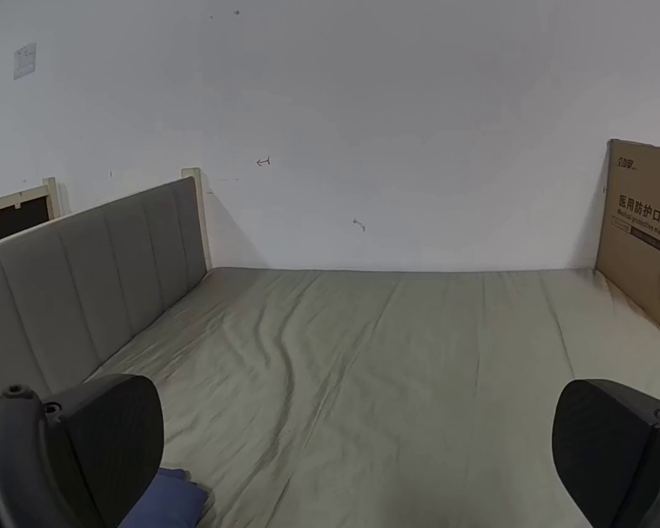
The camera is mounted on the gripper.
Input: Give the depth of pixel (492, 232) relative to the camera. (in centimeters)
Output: 113.7 centimeters.
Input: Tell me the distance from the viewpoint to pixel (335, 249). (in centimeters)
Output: 125.0 centimeters.
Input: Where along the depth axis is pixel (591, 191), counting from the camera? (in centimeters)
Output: 101.8 centimeters.
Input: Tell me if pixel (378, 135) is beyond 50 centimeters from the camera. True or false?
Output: True.
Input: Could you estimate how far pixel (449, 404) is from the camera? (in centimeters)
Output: 61.9 centimeters.
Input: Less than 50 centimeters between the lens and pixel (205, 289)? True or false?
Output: False.
